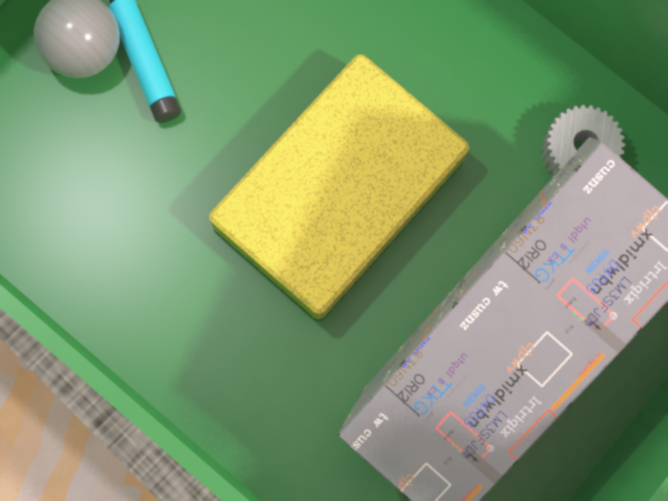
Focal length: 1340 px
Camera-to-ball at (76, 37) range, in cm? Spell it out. sixty-six centimetres
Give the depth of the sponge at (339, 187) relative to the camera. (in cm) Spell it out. sixty-six centimetres
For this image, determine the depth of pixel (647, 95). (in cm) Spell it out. seventy centimetres
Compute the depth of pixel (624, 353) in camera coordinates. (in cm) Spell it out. sixty-eight centimetres
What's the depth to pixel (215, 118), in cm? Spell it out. seventy centimetres
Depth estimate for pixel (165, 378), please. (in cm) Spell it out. sixty-seven centimetres
